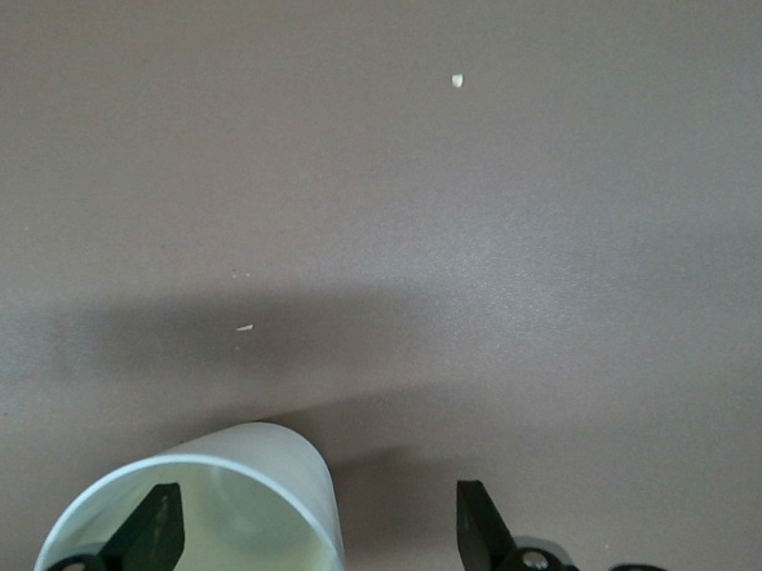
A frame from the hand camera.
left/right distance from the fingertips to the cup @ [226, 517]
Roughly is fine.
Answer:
Left by 4 cm
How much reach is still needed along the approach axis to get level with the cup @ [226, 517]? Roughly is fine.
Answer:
3 cm
